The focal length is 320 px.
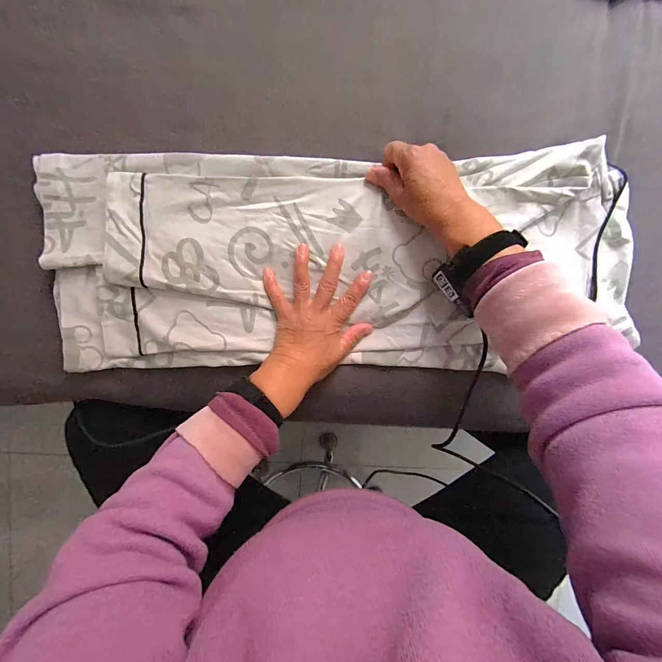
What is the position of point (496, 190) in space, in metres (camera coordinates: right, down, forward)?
(0.195, -0.166, 0.375)

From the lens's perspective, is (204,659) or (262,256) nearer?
(204,659)

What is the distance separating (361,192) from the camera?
387mm

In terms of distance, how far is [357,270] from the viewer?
1.292 ft

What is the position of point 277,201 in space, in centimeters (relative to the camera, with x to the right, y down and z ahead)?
(-6.4, -15.5, 38.1)

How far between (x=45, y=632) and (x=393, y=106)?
1.796ft

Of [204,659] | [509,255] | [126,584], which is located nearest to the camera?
[204,659]

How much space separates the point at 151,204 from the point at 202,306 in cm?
13.0

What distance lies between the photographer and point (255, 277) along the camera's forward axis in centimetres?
39.1

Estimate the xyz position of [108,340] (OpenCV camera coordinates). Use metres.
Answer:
(-0.269, 0.012, 0.384)

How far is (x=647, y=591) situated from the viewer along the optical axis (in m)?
0.15

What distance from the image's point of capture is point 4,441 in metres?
1.08

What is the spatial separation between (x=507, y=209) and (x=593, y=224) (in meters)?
0.10

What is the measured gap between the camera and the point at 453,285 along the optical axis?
363 millimetres

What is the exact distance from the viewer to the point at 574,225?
1.268ft

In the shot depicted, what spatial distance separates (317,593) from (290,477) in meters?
0.72

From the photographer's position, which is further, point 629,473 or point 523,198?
point 523,198

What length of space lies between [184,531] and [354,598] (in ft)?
0.46

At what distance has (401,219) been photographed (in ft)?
1.25

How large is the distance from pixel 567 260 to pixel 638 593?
13.61 inches

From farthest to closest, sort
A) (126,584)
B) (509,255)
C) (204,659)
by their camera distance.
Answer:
(509,255), (126,584), (204,659)

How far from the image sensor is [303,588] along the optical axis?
21.5 cm

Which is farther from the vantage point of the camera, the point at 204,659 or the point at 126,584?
the point at 126,584
